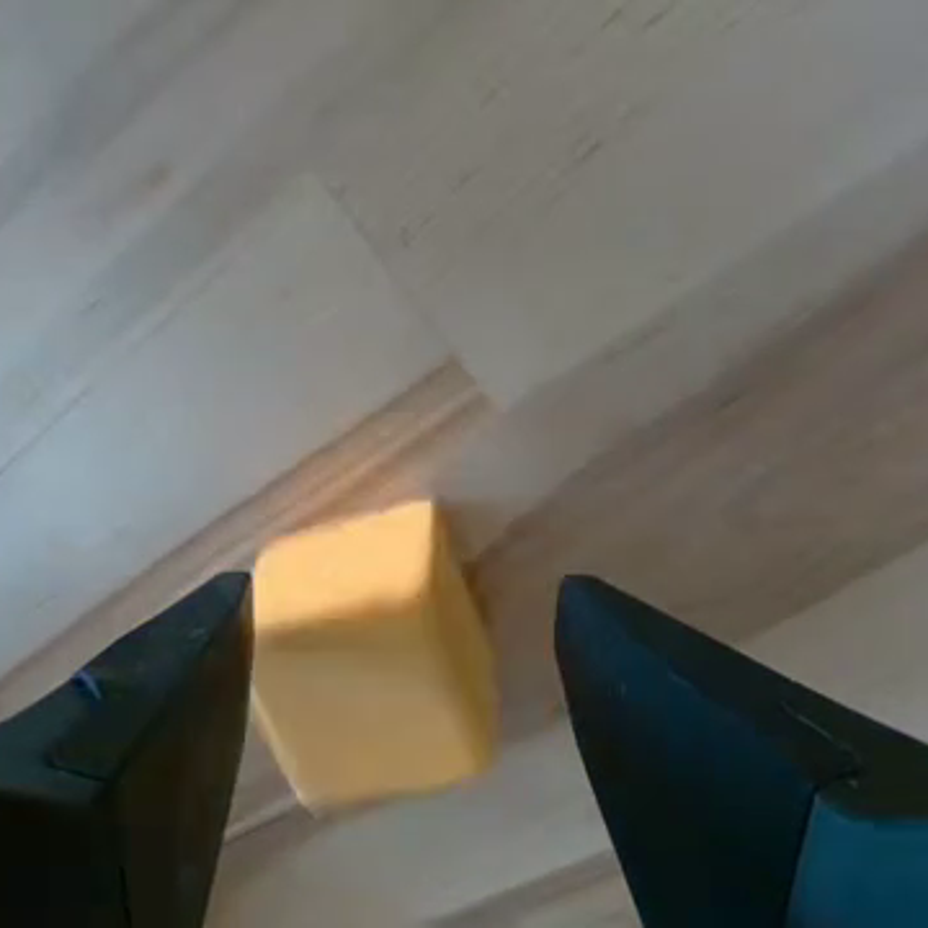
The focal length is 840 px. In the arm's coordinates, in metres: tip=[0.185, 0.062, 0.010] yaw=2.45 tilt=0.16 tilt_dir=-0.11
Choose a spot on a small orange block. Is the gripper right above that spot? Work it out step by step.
Small orange block: pixel (364, 656)
Going straight down, the gripper lands at: (420, 616)
Offset right in the picture ≈ -0.007 m
Offset up in the picture ≈ -0.007 m
Picture right, in the arm's axes = (cos(yaw), sin(yaw)) = (cos(2.45), sin(2.45)) = (-0.770, 0.638)
Picture up, in the arm's axes = (-sin(yaw), cos(yaw)) = (-0.638, -0.770)
Move = offset right × picture right + offset up × picture up = -0.007 × (-0.770, 0.638) + (-0.007) × (-0.638, -0.770) = (0.010, 0.001) m
Goal = tip + move = (0.185, 0.062) + (0.010, 0.001) = (0.195, 0.063) m
Length of the move = √(0.010² + 0.001²) = 0.010 m
Lined up (within 0.02 m)? 0.010 < 0.02, so yes
